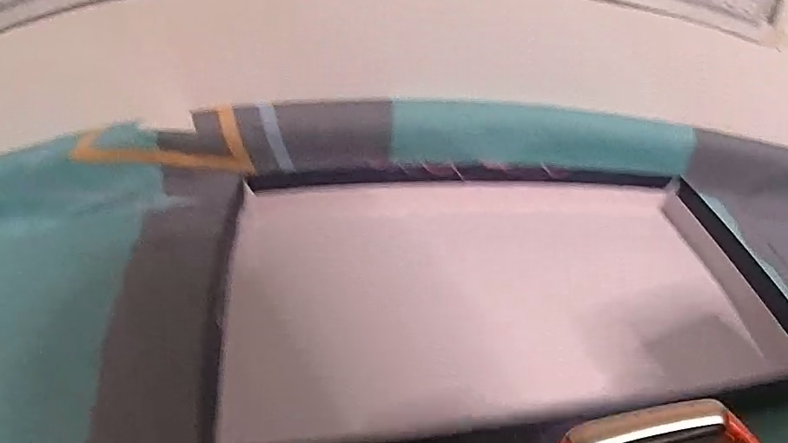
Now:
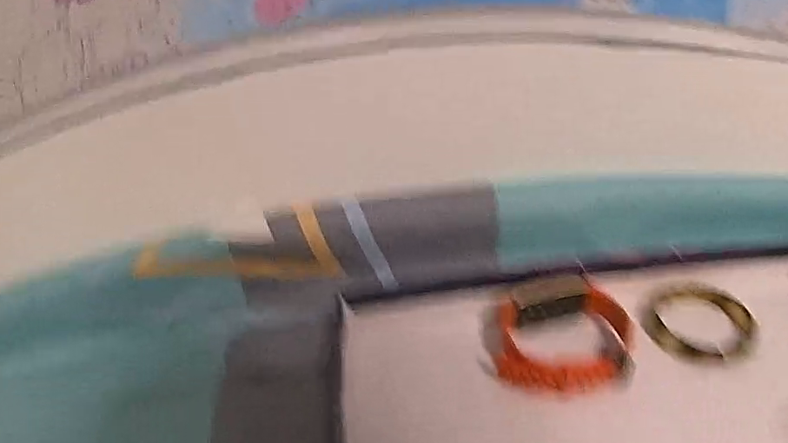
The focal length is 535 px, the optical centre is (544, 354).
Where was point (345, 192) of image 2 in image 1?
[263, 99]
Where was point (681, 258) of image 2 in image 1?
[553, 177]
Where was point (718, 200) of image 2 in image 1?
[600, 134]
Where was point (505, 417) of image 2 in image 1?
[366, 285]
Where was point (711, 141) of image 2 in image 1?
[600, 80]
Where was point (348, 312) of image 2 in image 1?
[249, 192]
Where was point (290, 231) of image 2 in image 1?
[211, 126]
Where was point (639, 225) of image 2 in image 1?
[521, 147]
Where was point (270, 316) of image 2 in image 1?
[183, 199]
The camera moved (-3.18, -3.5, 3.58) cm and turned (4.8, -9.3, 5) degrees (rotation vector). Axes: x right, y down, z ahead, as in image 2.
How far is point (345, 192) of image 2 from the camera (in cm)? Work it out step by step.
Same point in image 1: (263, 99)
Lens distortion: too large to triangulate
Estimated depth ≈ 30.5 cm
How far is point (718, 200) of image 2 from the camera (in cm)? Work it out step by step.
Same point in image 1: (600, 134)
Lens distortion: too large to triangulate
Estimated depth ≈ 36.5 cm
